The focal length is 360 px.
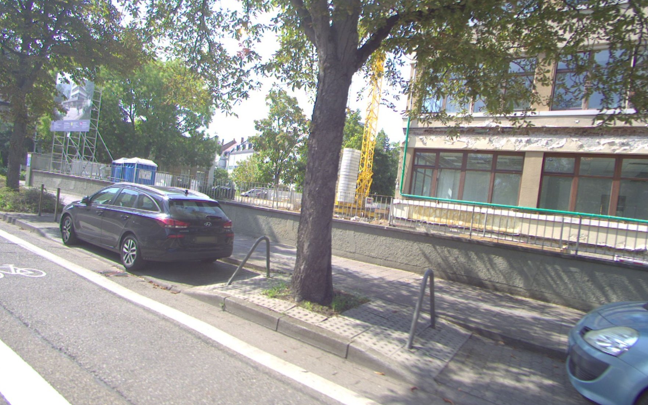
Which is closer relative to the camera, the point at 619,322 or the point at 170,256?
the point at 619,322

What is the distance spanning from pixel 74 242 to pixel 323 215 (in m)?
6.15

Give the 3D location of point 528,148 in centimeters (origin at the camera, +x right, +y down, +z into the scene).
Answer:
(880, -225, 1533)

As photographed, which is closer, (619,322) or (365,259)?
(619,322)

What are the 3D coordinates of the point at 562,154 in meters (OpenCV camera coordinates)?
(9.95, -1.93, 14.79)

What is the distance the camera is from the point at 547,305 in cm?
686

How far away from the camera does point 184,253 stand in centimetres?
629

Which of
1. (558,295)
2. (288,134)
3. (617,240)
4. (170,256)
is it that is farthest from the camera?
(288,134)

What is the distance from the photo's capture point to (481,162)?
18.6 metres

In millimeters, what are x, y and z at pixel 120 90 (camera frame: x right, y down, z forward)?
(-17404, -9287, 31913)

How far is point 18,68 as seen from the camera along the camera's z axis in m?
12.5

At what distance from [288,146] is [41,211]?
1368 inches

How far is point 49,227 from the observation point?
30.9ft

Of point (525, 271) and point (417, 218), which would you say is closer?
point (525, 271)

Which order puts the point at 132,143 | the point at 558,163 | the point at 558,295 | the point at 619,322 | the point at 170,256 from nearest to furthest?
1. the point at 619,322
2. the point at 170,256
3. the point at 558,295
4. the point at 558,163
5. the point at 132,143

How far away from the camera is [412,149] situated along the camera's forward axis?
1843 centimetres

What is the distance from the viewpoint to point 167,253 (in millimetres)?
6129

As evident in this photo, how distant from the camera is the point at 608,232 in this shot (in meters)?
13.6

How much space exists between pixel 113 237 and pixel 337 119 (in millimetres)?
4752

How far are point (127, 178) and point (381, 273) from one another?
50.6ft

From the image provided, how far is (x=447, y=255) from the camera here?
8151 millimetres

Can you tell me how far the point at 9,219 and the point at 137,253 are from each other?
6549 millimetres

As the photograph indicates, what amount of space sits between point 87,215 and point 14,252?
4.22 feet
